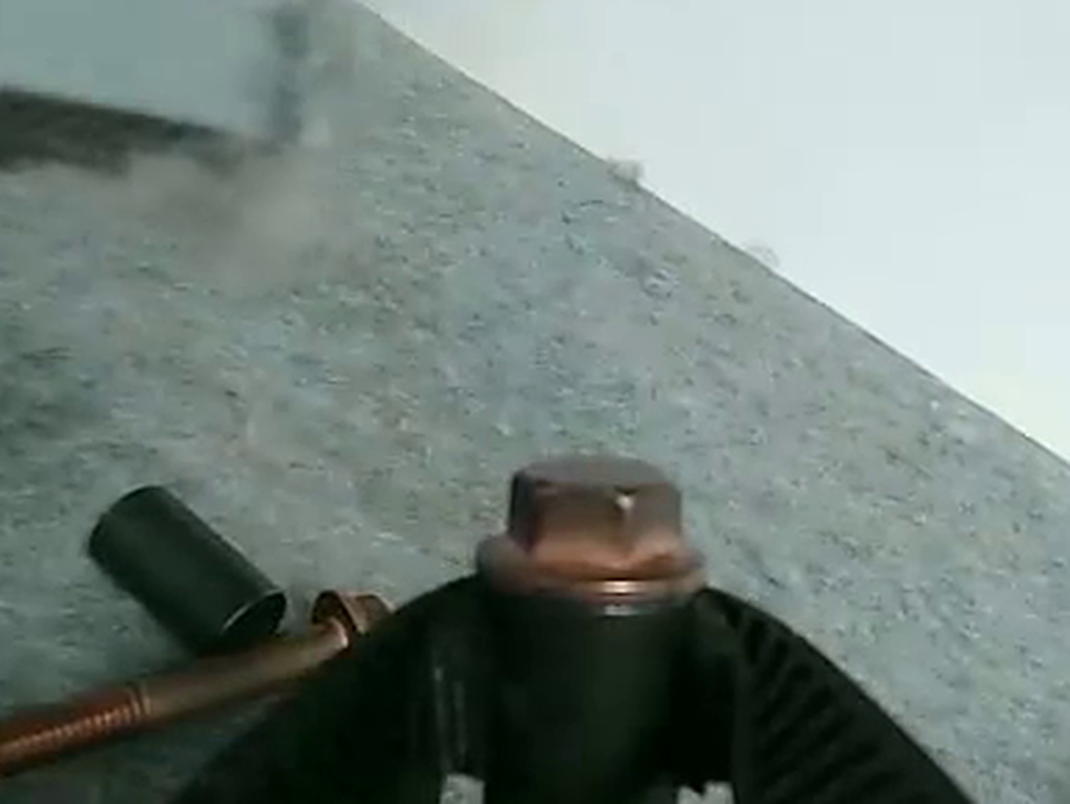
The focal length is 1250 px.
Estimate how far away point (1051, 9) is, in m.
0.41
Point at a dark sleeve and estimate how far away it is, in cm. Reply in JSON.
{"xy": [576, 772], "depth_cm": 11.2}
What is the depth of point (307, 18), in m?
0.48
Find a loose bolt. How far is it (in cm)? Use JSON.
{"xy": [157, 688], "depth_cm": 20.9}
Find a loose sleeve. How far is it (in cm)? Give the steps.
Position in the image: (184, 568)
Endpoints: (111, 506), (258, 642)
Size in pixels = √((258 - 111)² + (642 - 506)²) = 200 px
True size ≈ 3.7 cm
Depth = focal length · true size / size in pixels = 1250 · 3.7 / 200 = 23.1 cm
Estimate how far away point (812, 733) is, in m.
0.10
